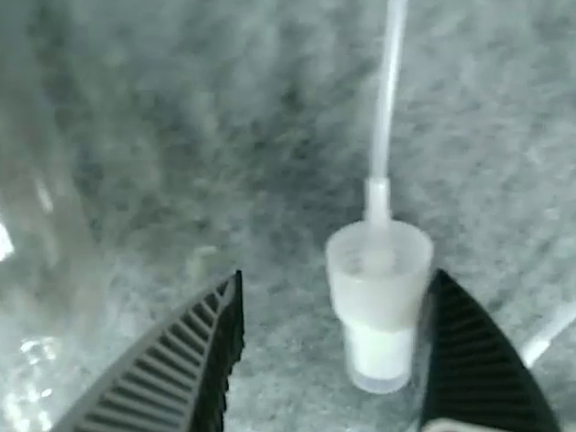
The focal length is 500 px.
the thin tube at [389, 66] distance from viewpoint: 10 cm
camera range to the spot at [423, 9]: 9 cm
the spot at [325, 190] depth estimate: 11 cm
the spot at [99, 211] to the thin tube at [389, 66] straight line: 7 cm
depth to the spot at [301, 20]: 9 cm
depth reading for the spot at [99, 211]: 11 cm
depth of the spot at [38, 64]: 9 cm
